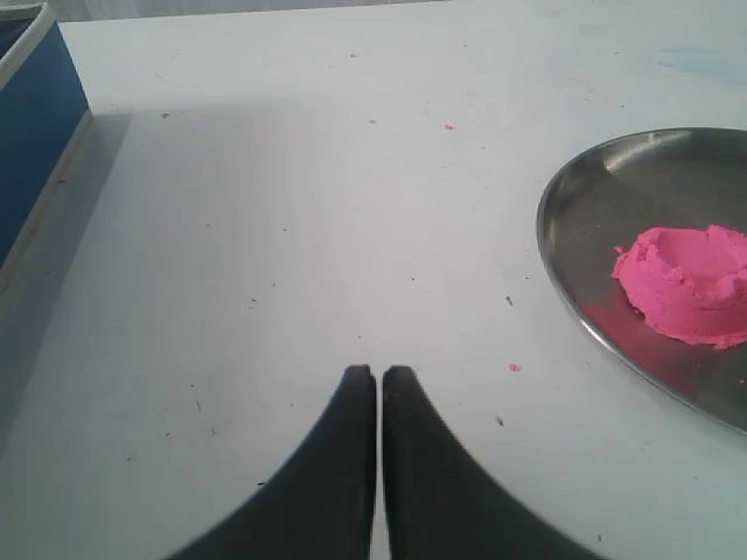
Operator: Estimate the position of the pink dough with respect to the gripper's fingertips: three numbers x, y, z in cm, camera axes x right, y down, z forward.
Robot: [15.2, -1.9, 16.2]
